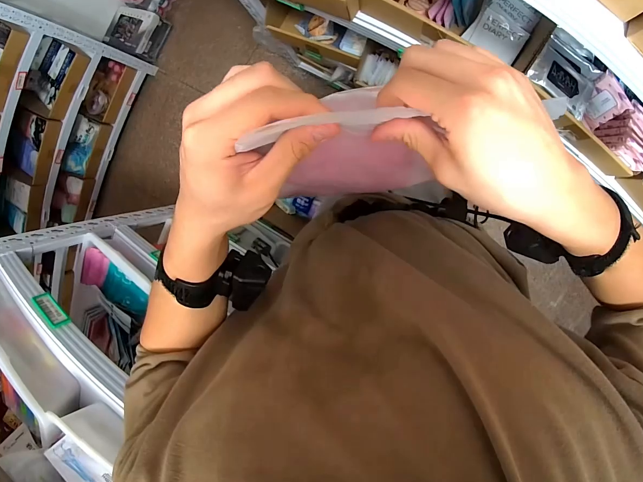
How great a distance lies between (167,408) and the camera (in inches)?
8.68

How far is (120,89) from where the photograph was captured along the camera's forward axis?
1.329 meters

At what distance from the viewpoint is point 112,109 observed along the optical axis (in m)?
1.347

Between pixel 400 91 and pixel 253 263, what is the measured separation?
19.2 cm

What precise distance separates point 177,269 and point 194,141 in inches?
5.20

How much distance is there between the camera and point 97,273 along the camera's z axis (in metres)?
0.627

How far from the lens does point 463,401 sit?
0.166m

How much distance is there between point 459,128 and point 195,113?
14.9 cm

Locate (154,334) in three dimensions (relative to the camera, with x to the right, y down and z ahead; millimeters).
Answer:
(-182, 105, 321)

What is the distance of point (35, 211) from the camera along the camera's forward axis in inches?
45.51

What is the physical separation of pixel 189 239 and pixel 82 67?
138.1 centimetres

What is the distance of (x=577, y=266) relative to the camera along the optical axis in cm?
20.0

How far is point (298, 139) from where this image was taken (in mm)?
192

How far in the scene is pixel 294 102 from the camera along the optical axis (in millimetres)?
174

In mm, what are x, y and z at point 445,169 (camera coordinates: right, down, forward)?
(74, -41, 185)

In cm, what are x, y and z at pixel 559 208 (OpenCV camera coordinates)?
(14.0, -1.6, 16.1)
